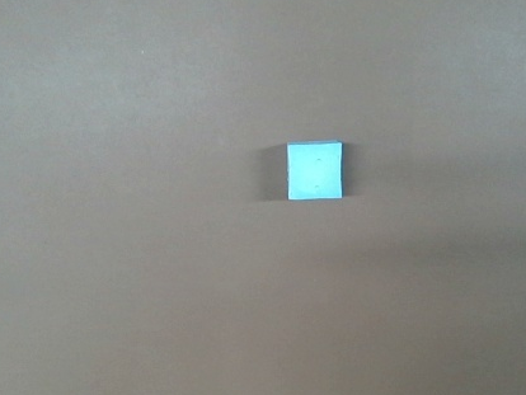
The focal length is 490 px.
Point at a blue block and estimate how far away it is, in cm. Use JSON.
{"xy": [313, 161], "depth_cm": 54.4}
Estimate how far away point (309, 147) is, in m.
0.541
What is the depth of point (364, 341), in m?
0.659
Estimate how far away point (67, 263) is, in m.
0.647
